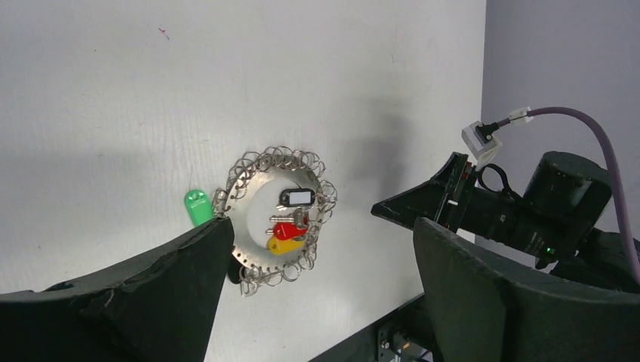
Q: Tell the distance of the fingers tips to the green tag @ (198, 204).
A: 22.1 centimeters
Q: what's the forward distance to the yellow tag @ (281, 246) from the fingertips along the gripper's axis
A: 11.2 centimeters
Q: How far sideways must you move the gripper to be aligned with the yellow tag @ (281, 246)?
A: 5.1 centimeters left
